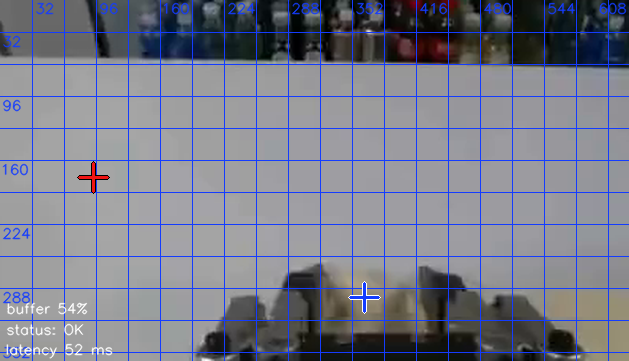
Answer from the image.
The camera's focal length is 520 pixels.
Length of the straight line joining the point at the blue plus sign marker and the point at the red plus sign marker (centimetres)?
around 17.3 centimeters
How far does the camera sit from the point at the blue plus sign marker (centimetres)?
around 23.0 centimeters
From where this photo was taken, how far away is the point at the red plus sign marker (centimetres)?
around 30.3 centimeters
